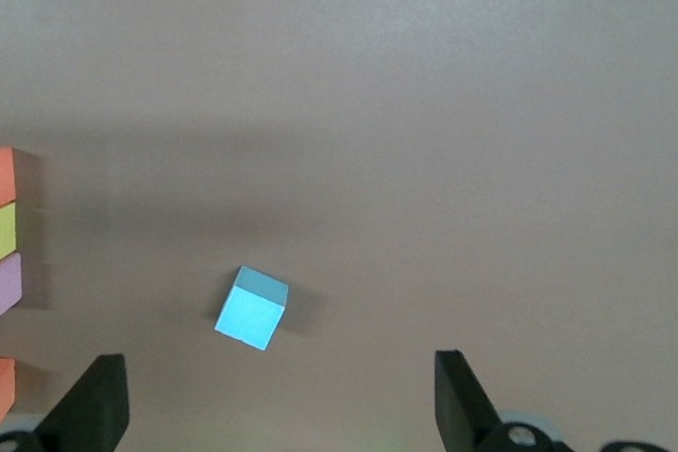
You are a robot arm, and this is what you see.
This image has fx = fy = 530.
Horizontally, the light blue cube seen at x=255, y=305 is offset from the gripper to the left.
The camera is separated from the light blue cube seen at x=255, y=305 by 57.2 cm.
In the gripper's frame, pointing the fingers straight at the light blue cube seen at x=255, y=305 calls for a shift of 5.3 cm to the left and 13.6 cm down.
